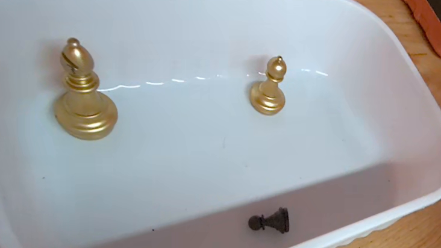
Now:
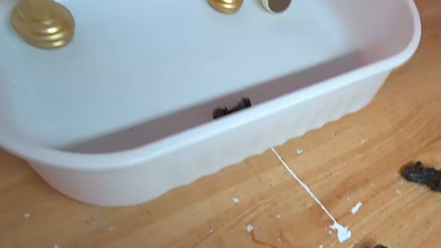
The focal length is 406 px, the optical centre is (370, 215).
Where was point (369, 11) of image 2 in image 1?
[406, 131]
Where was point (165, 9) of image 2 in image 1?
[208, 105]
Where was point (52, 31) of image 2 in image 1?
[95, 125]
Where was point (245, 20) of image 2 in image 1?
[283, 121]
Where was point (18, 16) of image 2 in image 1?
[63, 107]
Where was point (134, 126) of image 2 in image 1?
[160, 229]
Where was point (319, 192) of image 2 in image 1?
out of view
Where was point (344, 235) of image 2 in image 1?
out of view
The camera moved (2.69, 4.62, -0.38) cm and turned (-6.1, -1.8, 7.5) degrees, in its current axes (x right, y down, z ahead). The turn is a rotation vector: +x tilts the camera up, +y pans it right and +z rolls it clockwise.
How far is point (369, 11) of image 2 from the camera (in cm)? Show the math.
Same point in image 1: (406, 131)
Lens distortion: small, but non-square pixels can throw off triangulation
Depth by eye ≈ 30.1 cm
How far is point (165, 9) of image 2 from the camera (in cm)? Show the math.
Same point in image 1: (208, 105)
Lens distortion: small, but non-square pixels can throw off triangulation
Depth by eye ≈ 27.3 cm
